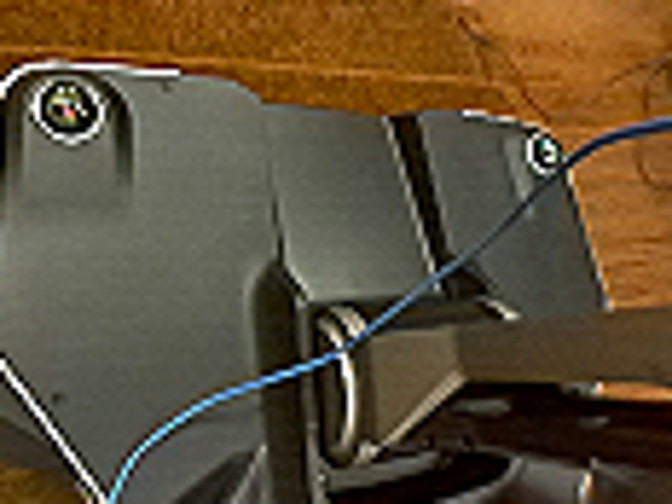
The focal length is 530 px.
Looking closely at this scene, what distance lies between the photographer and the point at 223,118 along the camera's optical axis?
49.9 centimetres

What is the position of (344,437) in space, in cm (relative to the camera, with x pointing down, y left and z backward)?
(13.3, -0.6, -37.8)

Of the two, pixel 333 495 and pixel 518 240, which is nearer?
pixel 333 495

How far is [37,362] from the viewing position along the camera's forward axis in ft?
1.266

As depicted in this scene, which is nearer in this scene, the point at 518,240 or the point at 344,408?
the point at 344,408

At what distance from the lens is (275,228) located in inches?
18.87

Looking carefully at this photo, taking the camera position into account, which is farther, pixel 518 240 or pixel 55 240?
pixel 518 240

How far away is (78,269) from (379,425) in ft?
0.860

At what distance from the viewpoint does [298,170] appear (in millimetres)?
563

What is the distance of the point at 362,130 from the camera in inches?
24.92

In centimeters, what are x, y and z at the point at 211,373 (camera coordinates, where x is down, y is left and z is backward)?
(9.8, 10.0, -42.3)

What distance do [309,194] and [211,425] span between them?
0.832 feet

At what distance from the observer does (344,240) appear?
1.806 ft

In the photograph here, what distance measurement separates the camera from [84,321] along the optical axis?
1.335ft

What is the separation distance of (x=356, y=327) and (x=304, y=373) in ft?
0.200

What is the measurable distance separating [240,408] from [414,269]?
24.9 cm

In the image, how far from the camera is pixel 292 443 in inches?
16.87

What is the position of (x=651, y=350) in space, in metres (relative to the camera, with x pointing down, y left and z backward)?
(0.038, -0.120, -0.199)

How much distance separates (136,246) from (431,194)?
32.4 centimetres

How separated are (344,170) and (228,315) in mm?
234

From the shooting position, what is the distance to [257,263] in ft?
1.520
